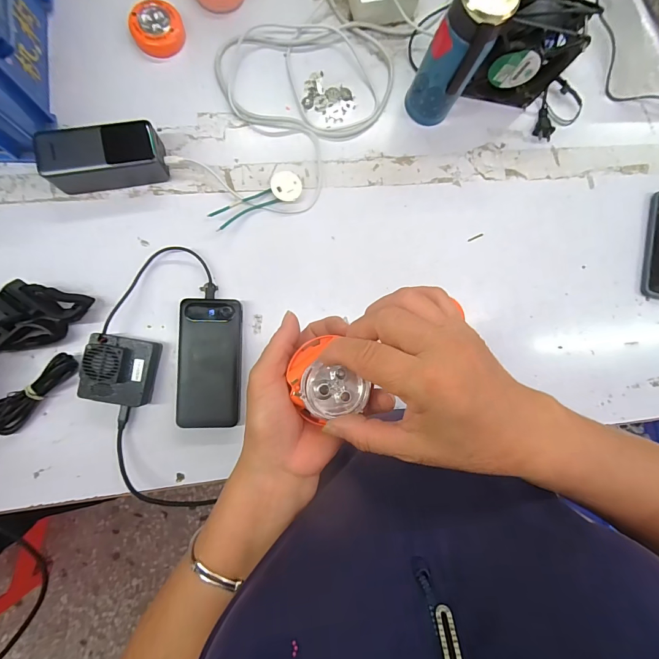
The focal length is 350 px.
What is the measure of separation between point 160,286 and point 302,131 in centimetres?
28.6

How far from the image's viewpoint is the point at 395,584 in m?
0.195

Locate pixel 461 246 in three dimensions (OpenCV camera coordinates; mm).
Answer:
(188, -118, 505)

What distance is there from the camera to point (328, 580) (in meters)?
0.196

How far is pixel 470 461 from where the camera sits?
198 mm

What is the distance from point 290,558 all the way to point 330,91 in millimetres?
550

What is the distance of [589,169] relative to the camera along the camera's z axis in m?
0.529

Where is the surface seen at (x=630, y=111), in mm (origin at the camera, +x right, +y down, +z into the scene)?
(465, -337, 546)

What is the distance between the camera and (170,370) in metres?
0.452

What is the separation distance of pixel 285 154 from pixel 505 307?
37.8cm

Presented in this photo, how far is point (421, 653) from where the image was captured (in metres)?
0.169

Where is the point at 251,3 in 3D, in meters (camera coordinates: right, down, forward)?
(-0.108, -0.454, 0.493)

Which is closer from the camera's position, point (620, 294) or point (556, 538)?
point (556, 538)

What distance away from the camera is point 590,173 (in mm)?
529

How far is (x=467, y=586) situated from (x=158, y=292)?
43.8 centimetres

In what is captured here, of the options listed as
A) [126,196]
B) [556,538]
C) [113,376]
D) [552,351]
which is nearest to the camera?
[556,538]

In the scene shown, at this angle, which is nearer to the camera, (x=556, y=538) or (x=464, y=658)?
(x=464, y=658)

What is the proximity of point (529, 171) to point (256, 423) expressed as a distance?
540 mm

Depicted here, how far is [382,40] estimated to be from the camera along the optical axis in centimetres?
50.6

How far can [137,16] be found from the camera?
457 mm

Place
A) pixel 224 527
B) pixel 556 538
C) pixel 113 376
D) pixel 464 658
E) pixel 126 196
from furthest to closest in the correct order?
pixel 126 196
pixel 113 376
pixel 224 527
pixel 556 538
pixel 464 658

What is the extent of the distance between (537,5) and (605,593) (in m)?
0.582

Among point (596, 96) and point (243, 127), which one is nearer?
point (243, 127)
